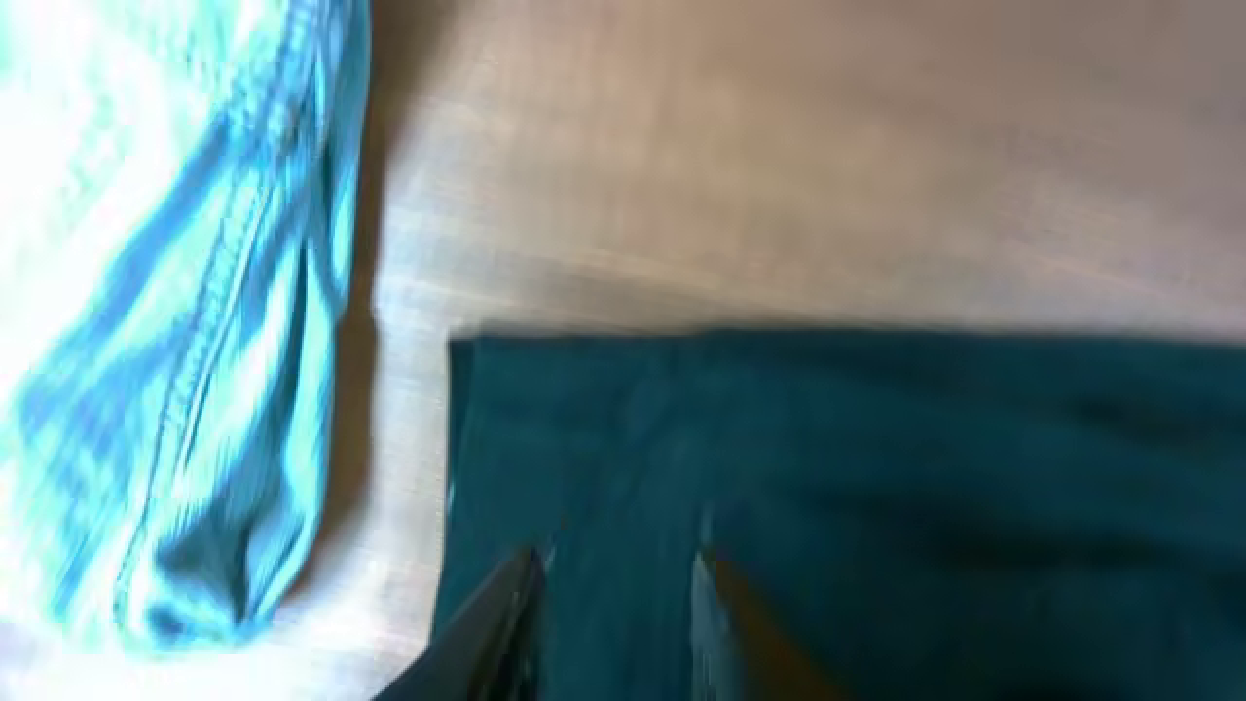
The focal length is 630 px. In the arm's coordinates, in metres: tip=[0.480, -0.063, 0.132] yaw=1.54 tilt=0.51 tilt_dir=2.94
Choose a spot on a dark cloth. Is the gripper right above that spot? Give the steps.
Dark cloth: pixel (879, 509)
Spot straight below the gripper: (585, 458)
Offset right in the picture ≈ 0.114 m
Offset up in the picture ≈ -0.020 m
Picture right, in the arm's axes = (cos(yaw), sin(yaw)) = (cos(1.54), sin(1.54)) = (0.031, 1.000)
Picture up, in the arm's axes = (-sin(yaw), cos(yaw)) = (-1.000, 0.031)
Move = offset right × picture right + offset up × picture up = 0.114 × (0.031, 1.000) + (-0.020) × (-1.000, 0.031) = (0.024, 0.113) m
New position = tip + move = (0.480, -0.063) + (0.024, 0.113) = (0.504, 0.050) m
Distance to move = √(0.024² + 0.113²) = 0.116 m
Lined up (within 0.02 m)? 0.116 ≥ 0.02, so no
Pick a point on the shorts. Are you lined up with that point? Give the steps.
Shorts: pixel (176, 333)
Spot straight below the gripper: (585, 458)
Offset right in the picture ≈ -0.123 m
Offset up in the picture ≈ 0.041 m
Picture right, in the arm's axes = (cos(yaw), sin(yaw)) = (cos(1.54), sin(1.54)) = (0.031, 1.000)
Picture up, in the arm's axes = (-sin(yaw), cos(yaw)) = (-1.000, 0.031)
Move = offset right × picture right + offset up × picture up = -0.123 × (0.031, 1.000) + 0.041 × (-1.000, 0.031) = (-0.045, -0.122) m
New position = tip + move = (0.480, -0.063) + (-0.045, -0.122) = (0.435, -0.185) m
Distance to move = √((-0.045)² + (-0.122)²) = 0.130 m
Lined up (within 0.02 m)? 0.130 ≥ 0.02, so no
